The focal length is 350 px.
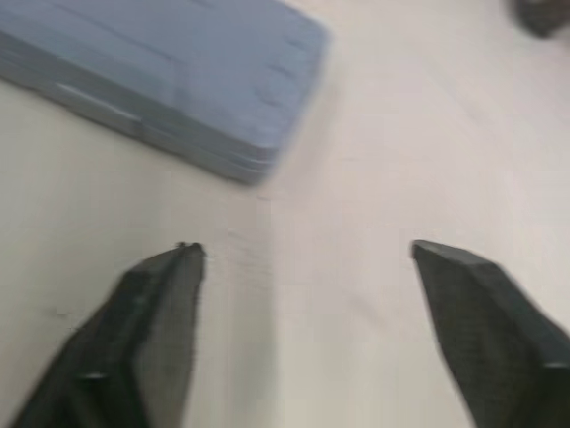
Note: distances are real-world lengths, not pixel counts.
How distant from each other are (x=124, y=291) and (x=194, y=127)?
0.373 ft

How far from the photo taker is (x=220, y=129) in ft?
0.532

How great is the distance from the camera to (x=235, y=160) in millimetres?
175

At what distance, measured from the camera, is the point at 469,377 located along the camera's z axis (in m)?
0.071

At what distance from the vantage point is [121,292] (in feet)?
0.216

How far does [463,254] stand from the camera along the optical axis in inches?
3.19

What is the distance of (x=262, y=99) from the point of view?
174 mm

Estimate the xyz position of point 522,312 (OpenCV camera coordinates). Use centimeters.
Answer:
(4.2, 1.8, 6.1)

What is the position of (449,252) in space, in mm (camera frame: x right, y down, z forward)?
(40, 10, 85)

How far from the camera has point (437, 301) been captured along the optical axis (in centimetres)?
8.6

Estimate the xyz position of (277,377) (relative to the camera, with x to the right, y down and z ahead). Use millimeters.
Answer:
(-5, 73, 155)

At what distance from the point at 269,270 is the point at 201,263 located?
0.082m

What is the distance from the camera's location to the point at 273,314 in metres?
0.170

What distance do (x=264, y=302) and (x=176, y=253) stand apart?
0.093 meters

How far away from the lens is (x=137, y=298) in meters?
0.063
